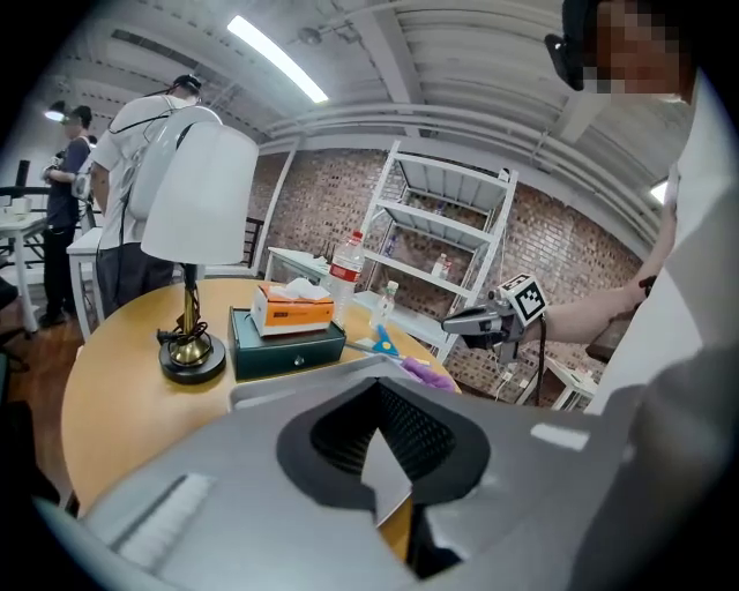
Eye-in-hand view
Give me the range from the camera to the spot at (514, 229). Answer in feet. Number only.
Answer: 4.5
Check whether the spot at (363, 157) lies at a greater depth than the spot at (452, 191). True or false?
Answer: True
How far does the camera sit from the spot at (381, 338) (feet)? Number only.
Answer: 1.9
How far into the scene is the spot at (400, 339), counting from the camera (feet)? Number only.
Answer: 2.3
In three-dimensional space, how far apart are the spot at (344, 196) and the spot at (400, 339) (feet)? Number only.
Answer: 6.8
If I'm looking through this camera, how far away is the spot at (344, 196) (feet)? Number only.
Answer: 6.9
